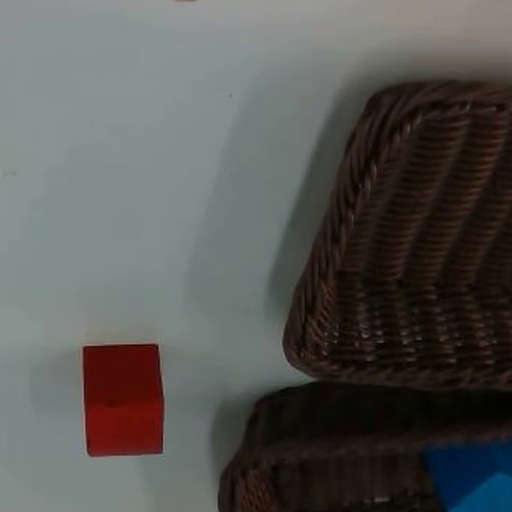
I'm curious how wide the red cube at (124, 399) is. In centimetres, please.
4.8 cm
